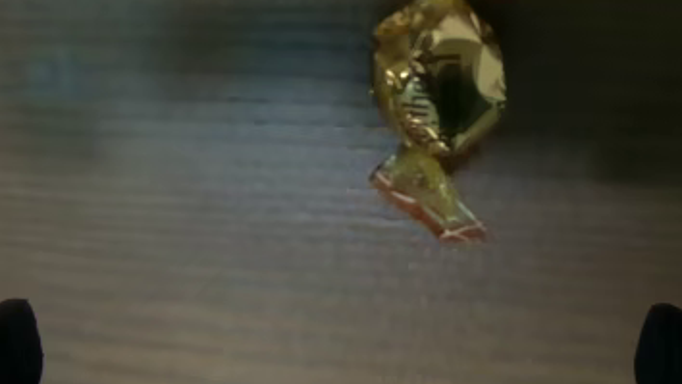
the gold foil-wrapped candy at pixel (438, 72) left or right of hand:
right
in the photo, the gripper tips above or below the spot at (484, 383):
above
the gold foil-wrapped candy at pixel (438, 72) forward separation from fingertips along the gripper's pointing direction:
1.8 cm
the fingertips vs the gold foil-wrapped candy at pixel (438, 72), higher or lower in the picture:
lower
